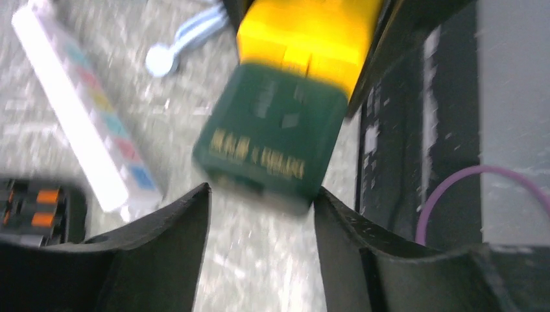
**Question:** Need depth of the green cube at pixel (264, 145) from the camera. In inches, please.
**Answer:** 4 in, roughly.

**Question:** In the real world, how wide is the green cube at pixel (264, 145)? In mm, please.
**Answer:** 54 mm, roughly.

